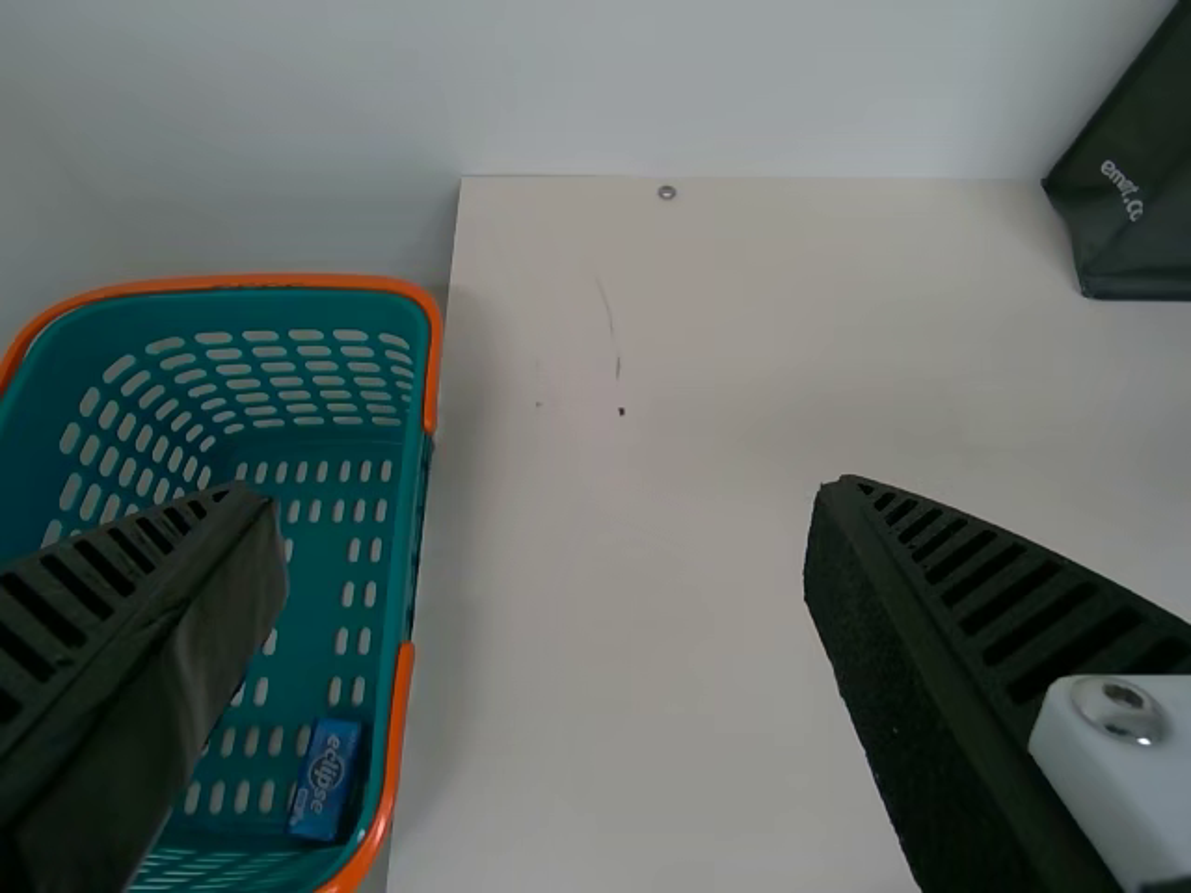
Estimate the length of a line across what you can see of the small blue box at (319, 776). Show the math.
Physical size ≈ 3.8 cm
Opposite edges: (300, 772), (351, 785)
Size in pixels = √((351 - 300)² + (785 - 772)²) = 53 px
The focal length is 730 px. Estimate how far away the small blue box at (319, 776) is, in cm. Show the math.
Distance = focal length × physical size / size in pixels = 730 × 3.8 / 53 = 52.3 cm
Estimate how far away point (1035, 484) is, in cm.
47.5
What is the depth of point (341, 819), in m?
0.492
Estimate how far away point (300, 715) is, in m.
0.539
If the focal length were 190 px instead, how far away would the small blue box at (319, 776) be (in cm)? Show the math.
Distance = focal length × physical size / size in pixels = 190 × 3.8 / 53 = 13.6 cm
